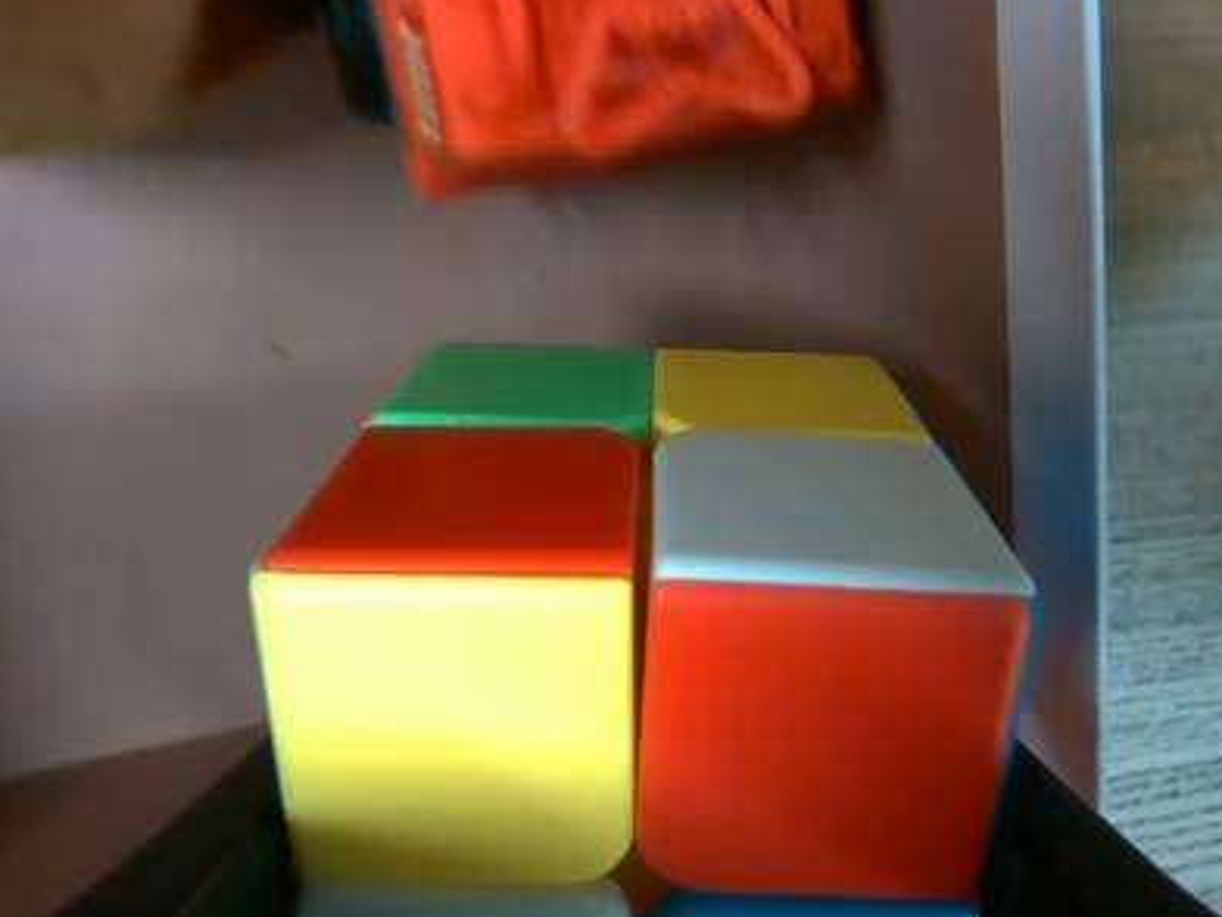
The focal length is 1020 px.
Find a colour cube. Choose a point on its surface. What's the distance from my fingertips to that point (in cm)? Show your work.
Where the fingertips would meet: at (636, 738), depth: about 9.5 cm
Colour cube: at (649, 606), depth: about 6.8 cm
Ahead = object depth - fingertip depth = 6.8 - 9.5 = -2.7 cm
Right of the fingertips: about 0.1 cm
Down from the fingertips: about -1.8 cm
Distance = sqrt(ahead^2 + right^2 + down^2) = sqrt((-2.7)^2 + 0.1^2 + (-1.8)^2) = 3.2 cm
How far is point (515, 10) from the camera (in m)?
0.100
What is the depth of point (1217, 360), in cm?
20.4
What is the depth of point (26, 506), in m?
0.156
